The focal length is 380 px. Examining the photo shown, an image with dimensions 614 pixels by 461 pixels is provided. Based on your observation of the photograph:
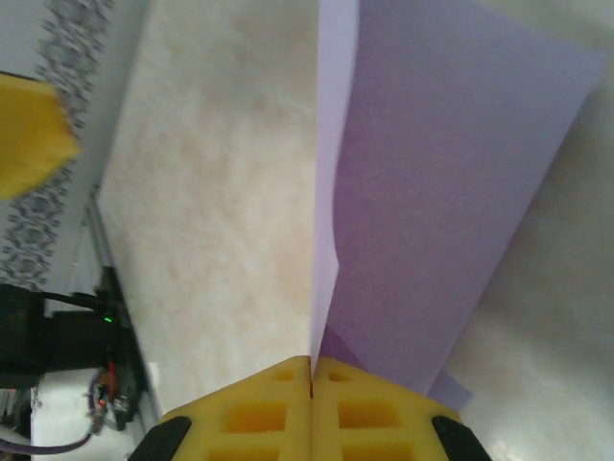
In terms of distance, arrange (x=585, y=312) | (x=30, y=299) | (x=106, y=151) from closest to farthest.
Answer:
(x=585, y=312) < (x=30, y=299) < (x=106, y=151)

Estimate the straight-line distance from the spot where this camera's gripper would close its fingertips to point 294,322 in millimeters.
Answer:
111

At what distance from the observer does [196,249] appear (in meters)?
0.305

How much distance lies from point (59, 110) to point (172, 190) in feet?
0.706

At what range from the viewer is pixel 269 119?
9.71 inches

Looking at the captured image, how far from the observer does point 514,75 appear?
12.7 centimetres

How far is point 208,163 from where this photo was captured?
30.5 cm

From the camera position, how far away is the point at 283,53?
0.243 meters

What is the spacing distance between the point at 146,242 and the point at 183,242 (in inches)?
3.75

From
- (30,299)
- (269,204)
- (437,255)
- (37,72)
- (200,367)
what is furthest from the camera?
(37,72)

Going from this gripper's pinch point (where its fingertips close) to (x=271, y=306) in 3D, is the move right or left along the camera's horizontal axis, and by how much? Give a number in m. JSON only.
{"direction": "left", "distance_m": 0.021}

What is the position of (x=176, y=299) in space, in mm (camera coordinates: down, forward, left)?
(55, 323, 112)

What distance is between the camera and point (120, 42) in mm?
544

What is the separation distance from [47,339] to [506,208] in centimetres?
40.8

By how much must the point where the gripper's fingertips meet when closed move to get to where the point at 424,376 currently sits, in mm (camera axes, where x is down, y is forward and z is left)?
(17, 45, -43)

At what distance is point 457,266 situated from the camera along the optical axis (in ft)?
0.443

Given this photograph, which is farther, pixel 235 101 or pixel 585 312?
pixel 235 101

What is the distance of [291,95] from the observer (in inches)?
9.10

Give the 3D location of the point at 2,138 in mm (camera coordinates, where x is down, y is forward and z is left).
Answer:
(-40, 156, 127)

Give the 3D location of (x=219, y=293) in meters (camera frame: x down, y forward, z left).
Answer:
(0.042, 0.269, 0.063)

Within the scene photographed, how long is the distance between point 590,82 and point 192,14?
1.230ft

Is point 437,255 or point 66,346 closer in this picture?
point 437,255

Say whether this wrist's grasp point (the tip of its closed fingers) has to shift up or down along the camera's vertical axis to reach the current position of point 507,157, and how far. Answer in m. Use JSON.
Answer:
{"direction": "up", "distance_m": 0.061}

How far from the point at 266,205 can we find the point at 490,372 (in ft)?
0.510

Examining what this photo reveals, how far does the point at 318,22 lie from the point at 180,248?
21.0cm

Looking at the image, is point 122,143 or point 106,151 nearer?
point 122,143

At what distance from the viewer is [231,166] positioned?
0.277 metres
